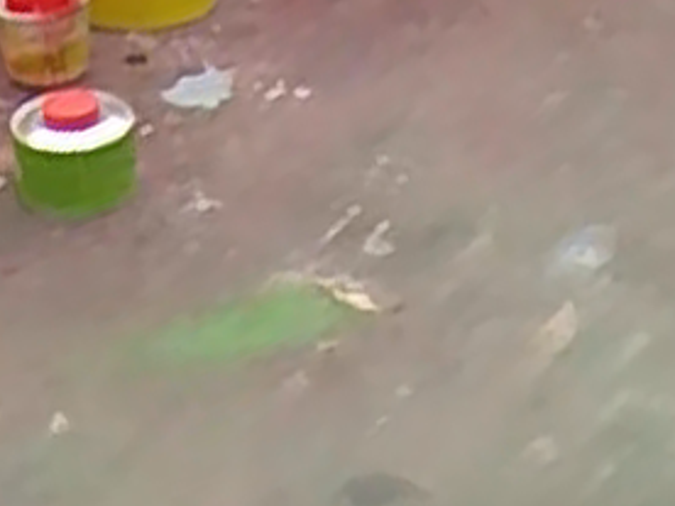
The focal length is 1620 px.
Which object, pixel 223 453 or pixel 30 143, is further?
pixel 30 143

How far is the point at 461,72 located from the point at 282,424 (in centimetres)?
54.7

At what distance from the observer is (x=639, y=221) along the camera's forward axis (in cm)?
128.7

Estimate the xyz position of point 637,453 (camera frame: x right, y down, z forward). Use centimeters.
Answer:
(18.9, 12.9, 106.1)

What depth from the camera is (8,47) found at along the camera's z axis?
4.854ft

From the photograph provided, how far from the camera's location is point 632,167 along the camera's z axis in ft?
4.45

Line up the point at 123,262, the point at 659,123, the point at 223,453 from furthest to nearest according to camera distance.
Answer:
1. the point at 659,123
2. the point at 123,262
3. the point at 223,453

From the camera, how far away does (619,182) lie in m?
1.33

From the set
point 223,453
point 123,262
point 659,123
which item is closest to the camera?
point 223,453

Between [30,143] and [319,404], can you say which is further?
[30,143]

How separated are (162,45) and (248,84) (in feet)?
0.38

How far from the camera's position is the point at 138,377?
3.606 ft

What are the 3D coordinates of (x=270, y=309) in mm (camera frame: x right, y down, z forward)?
(-48, 40, 1168)

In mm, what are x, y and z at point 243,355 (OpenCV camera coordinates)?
(-65, 71, 1124)

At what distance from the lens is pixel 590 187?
132.5cm

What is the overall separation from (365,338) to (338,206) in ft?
0.58

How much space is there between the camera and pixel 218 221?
1293 mm

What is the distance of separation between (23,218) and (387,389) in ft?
1.15

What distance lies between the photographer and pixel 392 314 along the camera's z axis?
1192 millimetres

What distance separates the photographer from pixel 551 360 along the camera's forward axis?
115.6cm

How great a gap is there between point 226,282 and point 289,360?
5.74 inches

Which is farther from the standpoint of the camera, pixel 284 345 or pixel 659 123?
pixel 659 123

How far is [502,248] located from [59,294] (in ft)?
1.10
